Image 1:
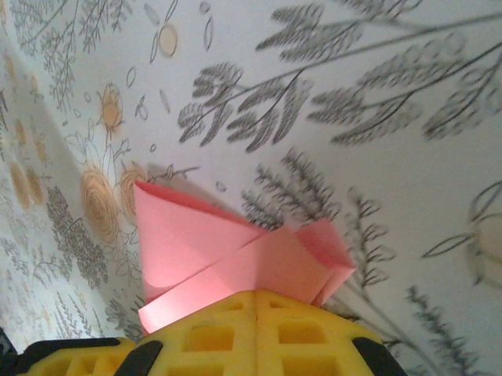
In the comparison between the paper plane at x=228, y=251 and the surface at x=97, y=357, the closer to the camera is the paper plane at x=228, y=251.
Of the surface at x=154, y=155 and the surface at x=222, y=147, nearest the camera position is the surface at x=222, y=147.
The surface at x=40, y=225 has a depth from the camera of 236mm.
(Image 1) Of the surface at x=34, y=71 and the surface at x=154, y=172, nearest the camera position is the surface at x=154, y=172.
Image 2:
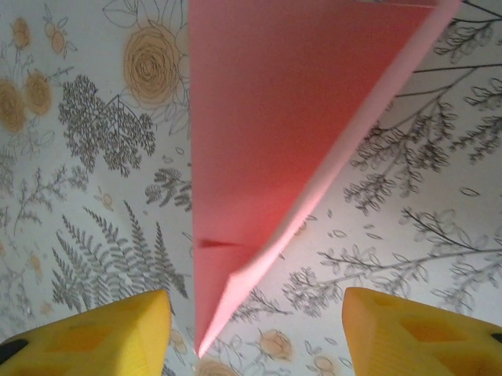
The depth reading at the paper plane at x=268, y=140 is 139mm.
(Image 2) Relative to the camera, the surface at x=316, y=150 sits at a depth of 130mm.
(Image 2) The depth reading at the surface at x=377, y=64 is 113mm.
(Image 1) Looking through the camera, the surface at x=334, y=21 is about 62mm away.
